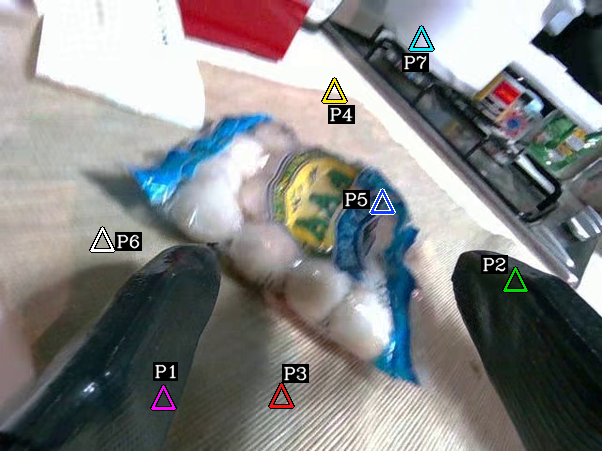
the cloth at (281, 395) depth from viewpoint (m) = 0.12
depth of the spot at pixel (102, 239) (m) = 0.12
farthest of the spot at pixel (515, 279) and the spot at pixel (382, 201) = spot at pixel (382, 201)
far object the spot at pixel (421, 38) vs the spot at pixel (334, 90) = spot at pixel (421, 38)
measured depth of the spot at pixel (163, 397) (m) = 0.07
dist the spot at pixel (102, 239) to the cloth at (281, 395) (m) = 0.07
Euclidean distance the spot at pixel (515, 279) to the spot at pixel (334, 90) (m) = 0.33
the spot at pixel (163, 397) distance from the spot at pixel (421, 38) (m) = 0.55
